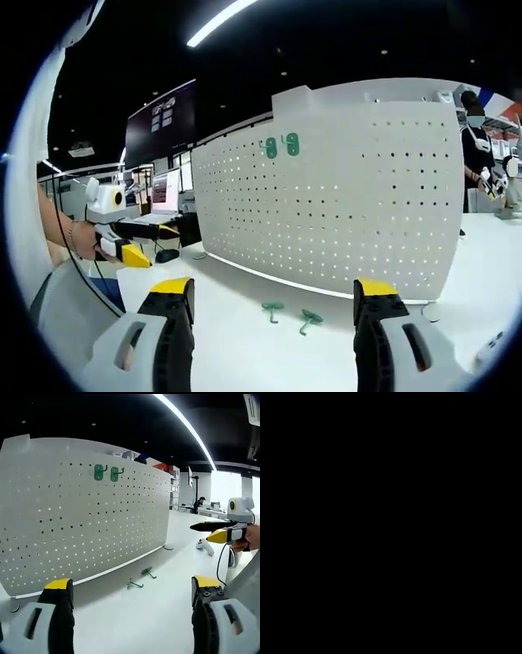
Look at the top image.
Question: What's the z-distance of the spot at pixel [374, 215] from the camera? Measure in mm.
Answer: 251

Question: Do you think the white pegboard mounting plate at pixel [342, 188] or the spot at pixel [282, 121] is closer to the camera?
Answer: white pegboard mounting plate at pixel [342, 188]

Question: What's the spatial distance between the white pegboard mounting plate at pixel [342, 188] and the spot at pixel [397, 239]? Measure in mm.
Answer: 135

Question: From where this photo was taken, how far away is the spot at pixel [397, 239]? Measure in mm.
Answer: 230

Question: How far is the spot at pixel [172, 164] from where the picture was taken? Measure in mm.
Answer: 845

Question: Please determine how far apart the spot at pixel [374, 215] and the spot at pixel [172, 164] are. Measure in mm.
Answer: 973

Question: Checking: how far is the spot at pixel [345, 115] from my camera right now? Measure in mm.
Answer: 250

Question: Tell me how far into the scene the spot at pixel [401, 298] sits, measured from the camera. Measure in mm.
Answer: 225

